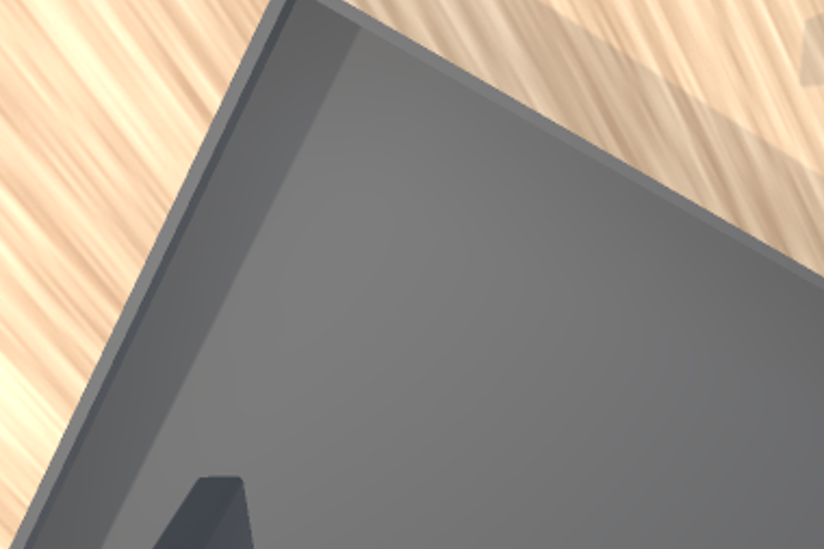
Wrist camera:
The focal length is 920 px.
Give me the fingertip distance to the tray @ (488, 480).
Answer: 16.9cm.
